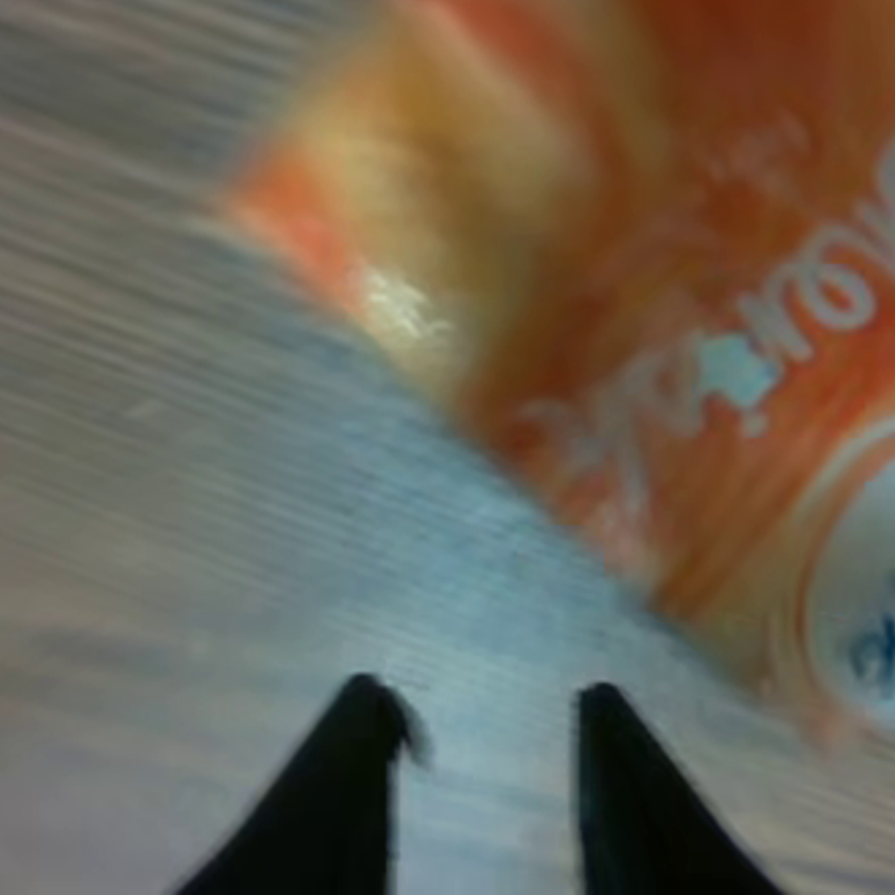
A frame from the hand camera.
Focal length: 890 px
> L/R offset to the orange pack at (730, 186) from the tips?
Around 0.8 inches right.
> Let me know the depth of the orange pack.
That's 3.2 inches.
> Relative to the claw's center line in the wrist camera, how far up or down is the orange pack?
Estimate: 2.2 inches up.
